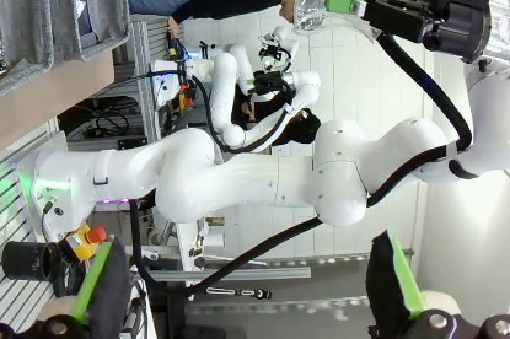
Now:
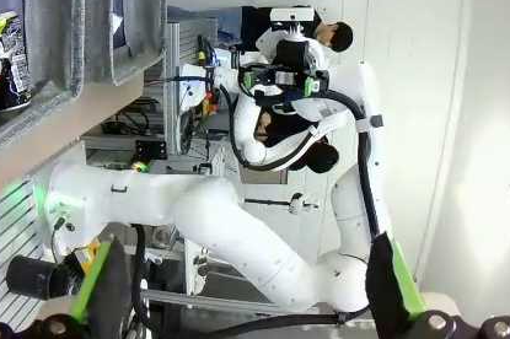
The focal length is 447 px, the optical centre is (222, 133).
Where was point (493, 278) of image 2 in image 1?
[488, 236]
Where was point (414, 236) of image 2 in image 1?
[407, 208]
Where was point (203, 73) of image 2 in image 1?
[174, 66]
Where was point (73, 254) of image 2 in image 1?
[65, 240]
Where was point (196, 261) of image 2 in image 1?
[191, 252]
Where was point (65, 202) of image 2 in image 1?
[51, 186]
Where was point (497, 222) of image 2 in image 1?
[484, 181]
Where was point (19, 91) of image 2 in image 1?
out of view
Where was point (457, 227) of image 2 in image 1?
[447, 193]
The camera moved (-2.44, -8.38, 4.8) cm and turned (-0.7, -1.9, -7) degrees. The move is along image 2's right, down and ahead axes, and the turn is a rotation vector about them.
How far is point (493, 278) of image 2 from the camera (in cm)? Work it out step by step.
In image 1: (488, 236)
Lens distortion: too large to triangulate
Estimated depth ≈ 244.5 cm
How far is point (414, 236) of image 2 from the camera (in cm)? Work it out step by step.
In image 1: (407, 208)
Lens distortion: too large to triangulate
Estimated depth ≈ 384.4 cm
